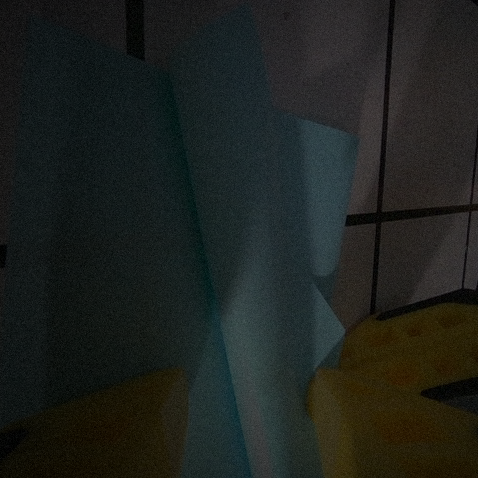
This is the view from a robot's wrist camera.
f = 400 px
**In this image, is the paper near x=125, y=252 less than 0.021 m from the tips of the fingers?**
No

